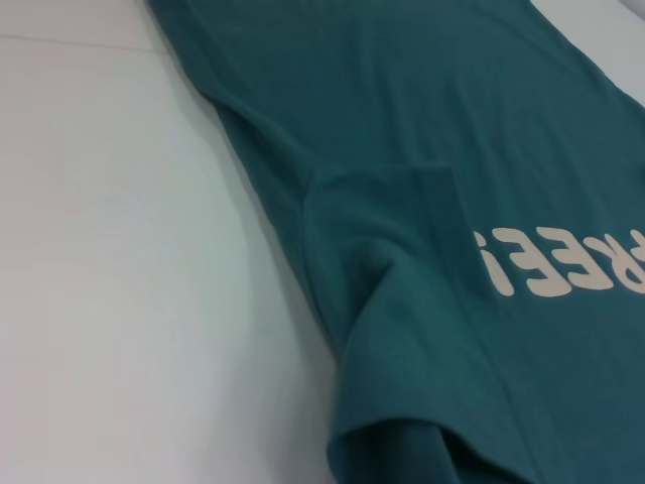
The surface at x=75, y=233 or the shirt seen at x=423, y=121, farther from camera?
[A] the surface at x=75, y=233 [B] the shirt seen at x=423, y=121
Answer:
B
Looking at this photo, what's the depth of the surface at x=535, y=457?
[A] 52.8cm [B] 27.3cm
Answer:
B
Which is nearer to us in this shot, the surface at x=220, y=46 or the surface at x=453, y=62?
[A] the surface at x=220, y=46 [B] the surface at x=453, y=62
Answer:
A
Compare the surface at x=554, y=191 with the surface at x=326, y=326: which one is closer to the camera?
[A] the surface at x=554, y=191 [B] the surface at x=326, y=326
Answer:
B
